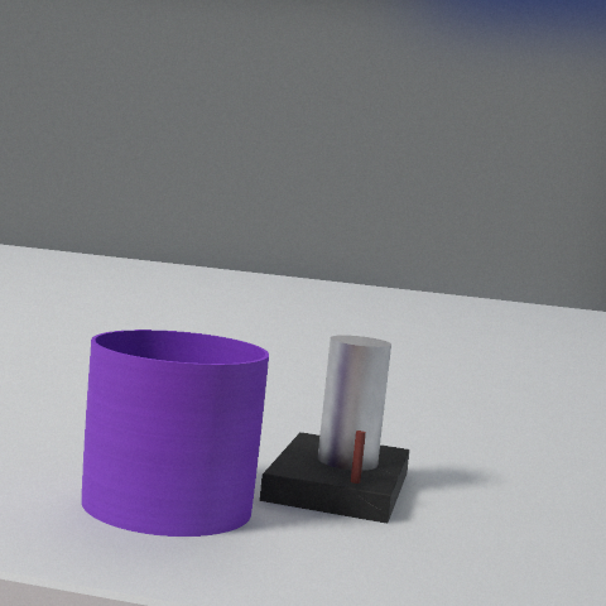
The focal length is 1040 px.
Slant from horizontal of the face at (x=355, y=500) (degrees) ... 90 deg
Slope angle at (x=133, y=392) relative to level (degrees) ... 90 deg
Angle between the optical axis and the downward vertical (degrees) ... 83 deg
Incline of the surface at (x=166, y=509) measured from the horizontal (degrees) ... 89 deg
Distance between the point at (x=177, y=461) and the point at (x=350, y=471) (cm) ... 11 cm
